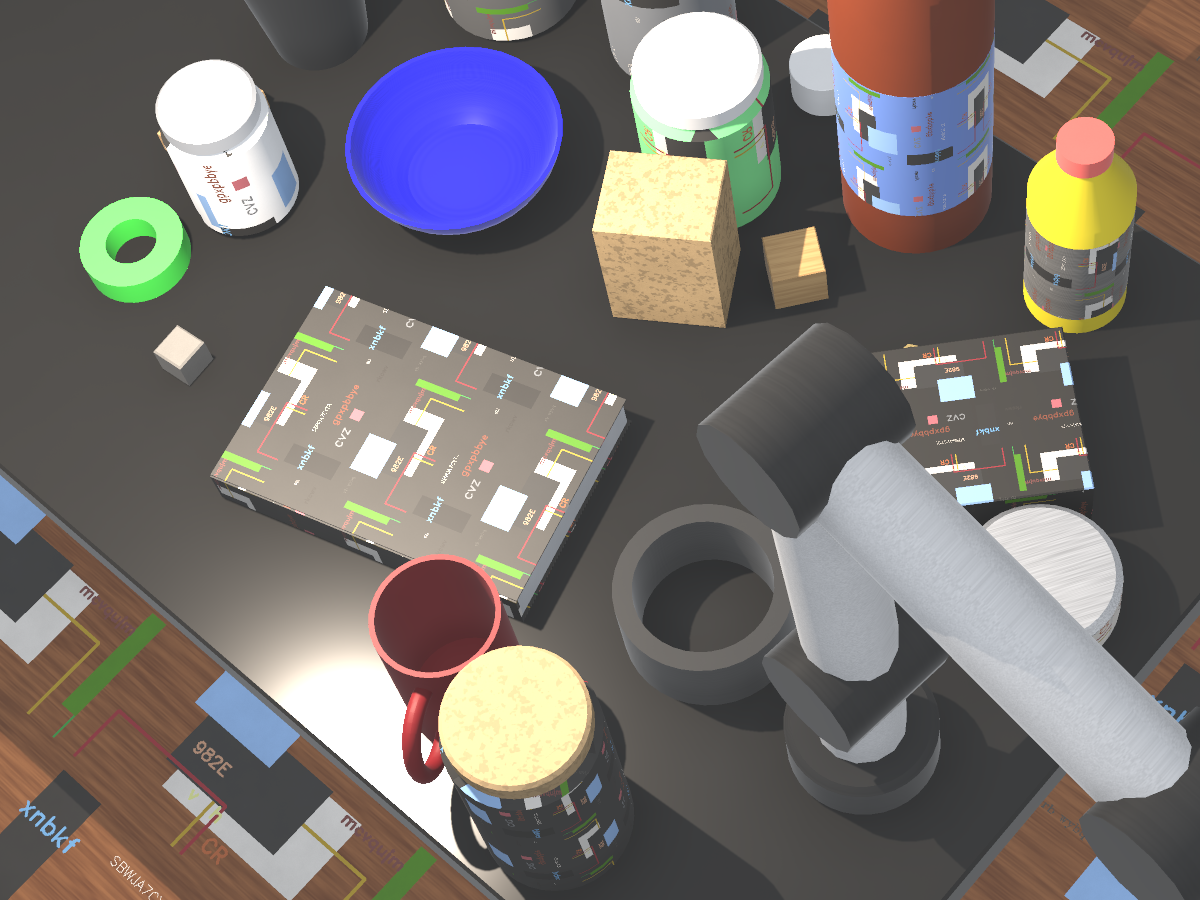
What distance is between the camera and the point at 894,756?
1.263 metres

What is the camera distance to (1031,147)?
2.324m

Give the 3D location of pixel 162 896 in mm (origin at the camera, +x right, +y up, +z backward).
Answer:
(-371, -378, -2089)

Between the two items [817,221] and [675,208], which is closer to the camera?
[675,208]

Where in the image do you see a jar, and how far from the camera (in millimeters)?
(536, 767), 1162 millimeters

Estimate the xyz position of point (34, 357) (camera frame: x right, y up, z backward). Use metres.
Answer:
(-0.341, 0.056, -1.489)

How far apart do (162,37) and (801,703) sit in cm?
67.0

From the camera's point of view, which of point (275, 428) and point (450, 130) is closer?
point (275, 428)

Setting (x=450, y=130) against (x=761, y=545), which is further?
(x=450, y=130)

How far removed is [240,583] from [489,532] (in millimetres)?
150

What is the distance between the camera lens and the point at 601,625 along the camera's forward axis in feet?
4.453

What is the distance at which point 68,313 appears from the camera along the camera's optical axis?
150.1cm

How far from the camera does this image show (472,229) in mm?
1449

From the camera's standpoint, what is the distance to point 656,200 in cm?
136.9

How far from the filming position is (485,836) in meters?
1.245

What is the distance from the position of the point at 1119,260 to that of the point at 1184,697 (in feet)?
2.605

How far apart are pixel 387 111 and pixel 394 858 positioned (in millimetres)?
794

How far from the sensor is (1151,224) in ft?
7.439
